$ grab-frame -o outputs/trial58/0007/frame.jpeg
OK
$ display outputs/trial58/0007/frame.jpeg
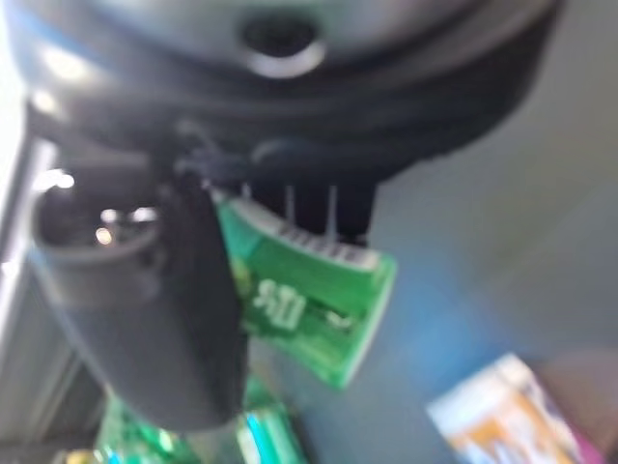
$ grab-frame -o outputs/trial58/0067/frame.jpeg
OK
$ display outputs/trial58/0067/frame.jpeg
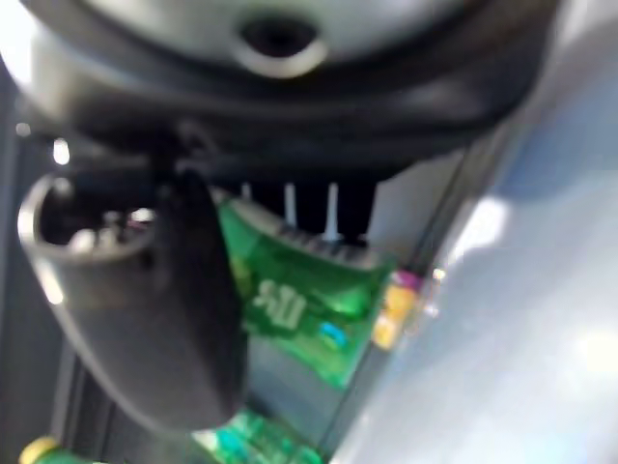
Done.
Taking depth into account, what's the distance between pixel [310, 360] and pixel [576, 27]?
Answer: 16cm
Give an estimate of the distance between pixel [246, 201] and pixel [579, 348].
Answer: 9cm
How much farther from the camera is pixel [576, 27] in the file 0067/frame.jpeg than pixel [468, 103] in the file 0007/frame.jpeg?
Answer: 6cm
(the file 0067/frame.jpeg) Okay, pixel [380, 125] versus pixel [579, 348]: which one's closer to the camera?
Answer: Pixel [380, 125]
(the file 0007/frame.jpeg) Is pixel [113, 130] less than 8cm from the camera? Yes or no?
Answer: Yes
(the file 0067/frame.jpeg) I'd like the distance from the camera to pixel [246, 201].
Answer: 8cm
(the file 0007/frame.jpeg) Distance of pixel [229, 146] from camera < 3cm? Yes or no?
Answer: No
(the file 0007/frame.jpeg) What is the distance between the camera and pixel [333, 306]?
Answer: 8cm
